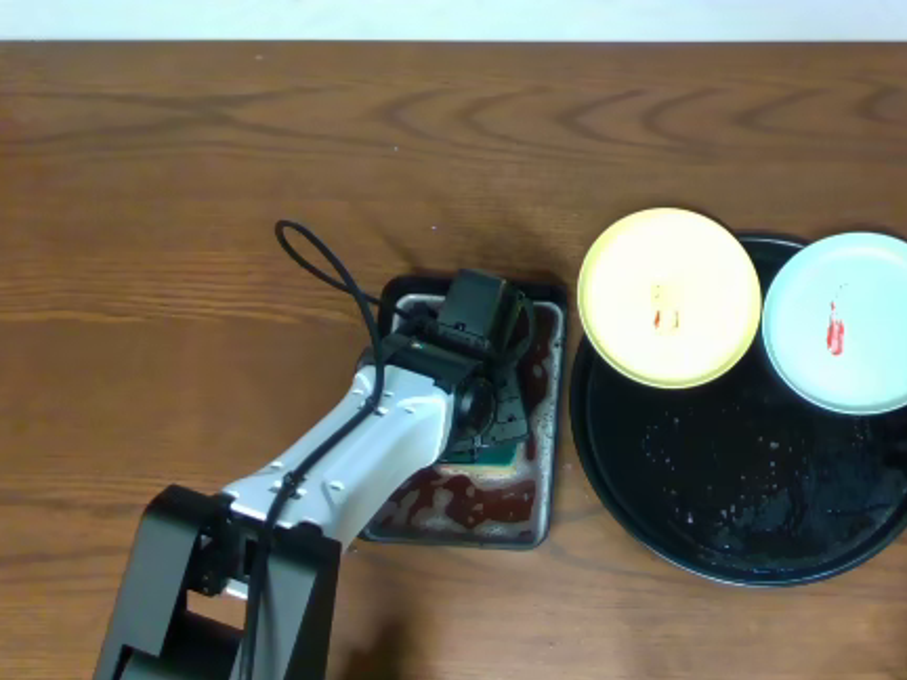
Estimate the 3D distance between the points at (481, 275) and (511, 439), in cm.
16.7
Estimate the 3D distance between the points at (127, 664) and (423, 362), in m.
0.259
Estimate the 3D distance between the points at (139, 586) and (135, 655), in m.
0.035
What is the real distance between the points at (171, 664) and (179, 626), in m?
0.021
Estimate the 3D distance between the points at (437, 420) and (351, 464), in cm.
9.2
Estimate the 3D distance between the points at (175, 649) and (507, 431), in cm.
38.8
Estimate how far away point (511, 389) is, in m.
0.819
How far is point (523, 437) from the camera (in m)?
0.813
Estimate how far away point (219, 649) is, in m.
0.464
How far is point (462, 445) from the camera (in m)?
0.817
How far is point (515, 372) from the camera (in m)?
0.821
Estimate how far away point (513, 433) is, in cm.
81.5
